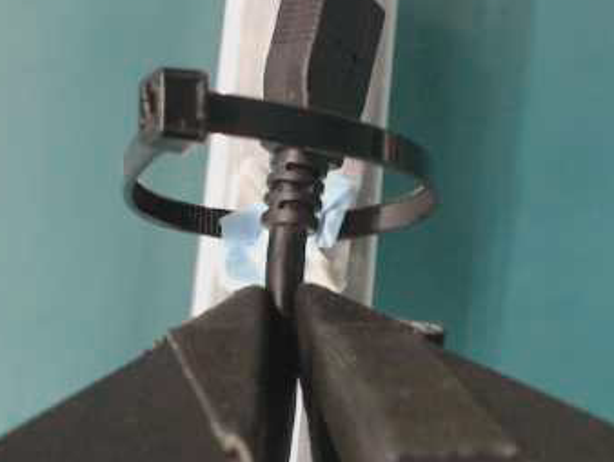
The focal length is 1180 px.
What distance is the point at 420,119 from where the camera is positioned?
0.228 meters

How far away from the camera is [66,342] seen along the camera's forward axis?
0.214 meters

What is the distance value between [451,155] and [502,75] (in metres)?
0.019

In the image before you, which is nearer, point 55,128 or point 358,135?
point 358,135

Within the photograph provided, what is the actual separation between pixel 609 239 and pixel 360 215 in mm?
60

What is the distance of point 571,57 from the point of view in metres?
0.233

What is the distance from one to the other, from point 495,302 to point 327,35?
0.254 feet

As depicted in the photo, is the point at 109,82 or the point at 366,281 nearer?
the point at 366,281

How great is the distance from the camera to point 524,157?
228 mm

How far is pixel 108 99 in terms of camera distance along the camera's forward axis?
0.224 meters

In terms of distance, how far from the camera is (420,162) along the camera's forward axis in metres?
0.165

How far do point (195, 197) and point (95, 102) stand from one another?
0.089 ft

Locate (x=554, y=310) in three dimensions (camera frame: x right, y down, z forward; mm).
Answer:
(46, 15, 222)

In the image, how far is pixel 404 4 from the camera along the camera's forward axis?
0.761 ft

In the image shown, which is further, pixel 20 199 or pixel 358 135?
pixel 20 199

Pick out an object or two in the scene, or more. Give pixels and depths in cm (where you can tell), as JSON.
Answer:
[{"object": "plug", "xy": [326, 26], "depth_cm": 16.3}, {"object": "wire", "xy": [286, 253]}]

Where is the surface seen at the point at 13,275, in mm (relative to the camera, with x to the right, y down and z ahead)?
(-54, 8, 216)

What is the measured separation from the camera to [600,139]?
230 millimetres
